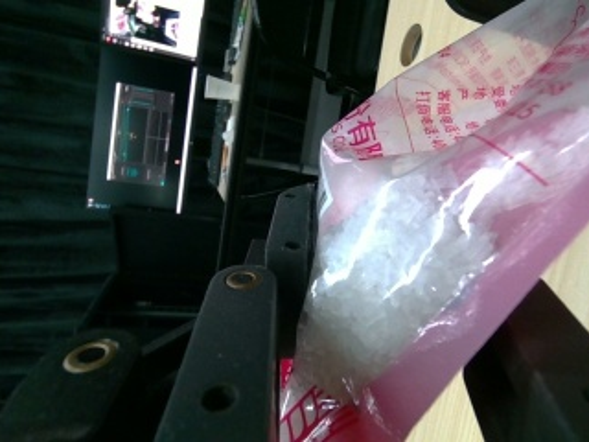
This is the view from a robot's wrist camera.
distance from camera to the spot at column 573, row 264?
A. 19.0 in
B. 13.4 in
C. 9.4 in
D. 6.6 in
C. 9.4 in

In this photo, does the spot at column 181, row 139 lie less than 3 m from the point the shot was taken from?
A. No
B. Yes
B. Yes

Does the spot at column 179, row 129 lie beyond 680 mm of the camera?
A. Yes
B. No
A. Yes

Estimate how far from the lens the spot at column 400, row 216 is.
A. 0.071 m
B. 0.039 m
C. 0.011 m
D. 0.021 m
A. 0.071 m

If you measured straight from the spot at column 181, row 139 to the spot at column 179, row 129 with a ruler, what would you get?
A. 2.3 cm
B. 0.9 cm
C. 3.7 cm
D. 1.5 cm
C. 3.7 cm

